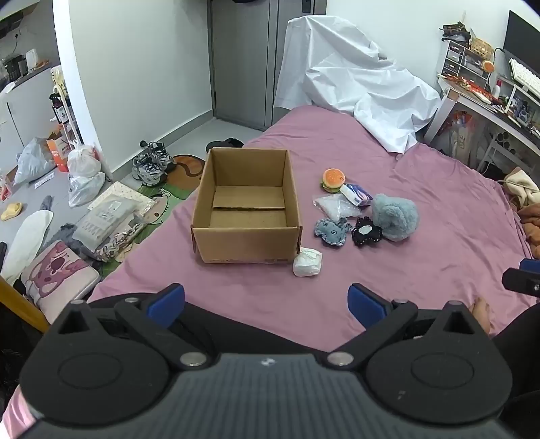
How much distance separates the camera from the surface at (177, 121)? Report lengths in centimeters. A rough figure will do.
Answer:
151
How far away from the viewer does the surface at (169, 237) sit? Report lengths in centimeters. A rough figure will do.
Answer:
44
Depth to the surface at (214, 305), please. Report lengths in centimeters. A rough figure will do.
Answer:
37
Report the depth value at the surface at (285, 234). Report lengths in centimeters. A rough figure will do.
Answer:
35
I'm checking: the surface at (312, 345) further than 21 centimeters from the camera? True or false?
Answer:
True.
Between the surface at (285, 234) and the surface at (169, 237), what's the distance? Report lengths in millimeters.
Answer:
226
